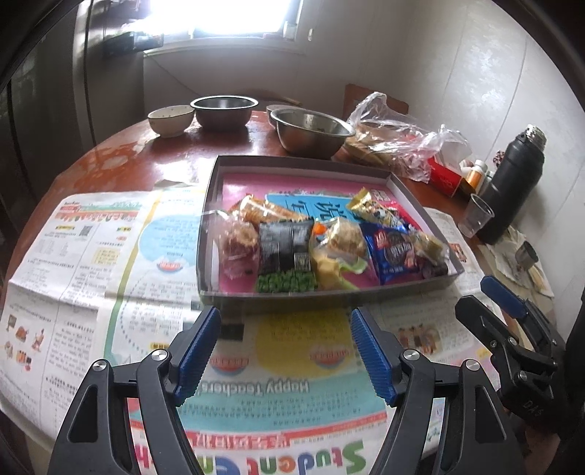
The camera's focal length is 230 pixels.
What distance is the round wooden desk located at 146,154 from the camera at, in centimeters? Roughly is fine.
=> 35 centimeters
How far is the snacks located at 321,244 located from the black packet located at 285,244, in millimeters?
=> 44 millimeters
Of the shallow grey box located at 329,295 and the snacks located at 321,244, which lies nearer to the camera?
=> the shallow grey box
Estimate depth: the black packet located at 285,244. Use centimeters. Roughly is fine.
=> 19 centimeters
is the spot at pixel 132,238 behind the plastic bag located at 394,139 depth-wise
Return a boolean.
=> false
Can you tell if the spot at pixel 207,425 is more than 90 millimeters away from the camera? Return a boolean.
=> true
